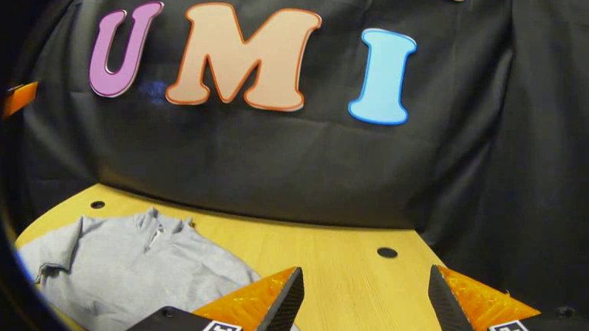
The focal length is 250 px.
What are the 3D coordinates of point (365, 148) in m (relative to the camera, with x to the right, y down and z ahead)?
(0.193, -0.052, 0.650)

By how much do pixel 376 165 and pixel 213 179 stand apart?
466mm

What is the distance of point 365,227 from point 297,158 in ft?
1.069

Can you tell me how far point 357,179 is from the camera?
0.671 m

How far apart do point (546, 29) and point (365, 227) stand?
1037 mm

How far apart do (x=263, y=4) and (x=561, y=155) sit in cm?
98.4

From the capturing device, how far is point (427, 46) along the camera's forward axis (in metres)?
0.579

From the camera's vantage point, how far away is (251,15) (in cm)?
54.6

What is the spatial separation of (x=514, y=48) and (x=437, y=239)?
2.875 ft

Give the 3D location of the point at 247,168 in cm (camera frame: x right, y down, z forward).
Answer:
(-13.0, 1.1, 67.2)

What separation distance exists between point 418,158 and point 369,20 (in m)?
0.484

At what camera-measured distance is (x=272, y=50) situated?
57.9 cm

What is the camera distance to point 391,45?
0.581 metres

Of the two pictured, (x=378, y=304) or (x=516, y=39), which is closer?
(x=378, y=304)

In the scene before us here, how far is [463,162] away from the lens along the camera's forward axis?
0.665 metres

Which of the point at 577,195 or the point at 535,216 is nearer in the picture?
the point at 577,195

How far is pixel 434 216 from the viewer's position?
28.15 inches

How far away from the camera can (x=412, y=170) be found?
661 millimetres

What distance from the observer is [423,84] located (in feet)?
1.996

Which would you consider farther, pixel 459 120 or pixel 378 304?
pixel 459 120

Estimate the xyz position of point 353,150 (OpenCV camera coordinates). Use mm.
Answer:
(158, -46, 652)
